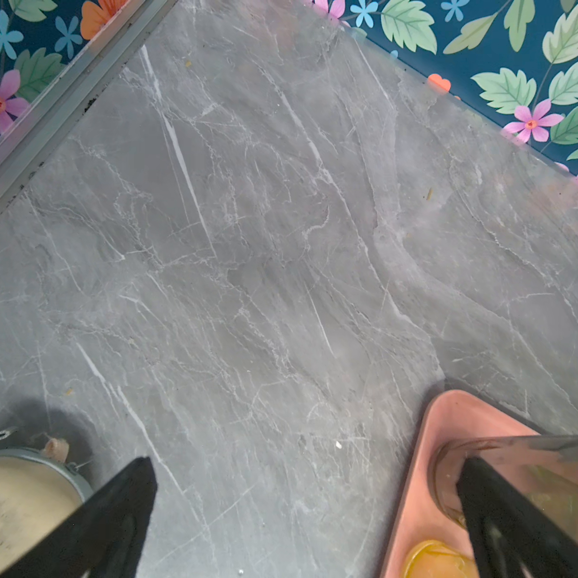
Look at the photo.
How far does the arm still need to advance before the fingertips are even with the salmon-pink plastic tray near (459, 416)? 14.9 centimeters
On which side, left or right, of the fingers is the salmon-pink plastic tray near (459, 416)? right
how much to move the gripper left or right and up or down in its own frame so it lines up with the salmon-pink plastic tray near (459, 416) 13.0 centimeters to the right, 13.7 centimeters down
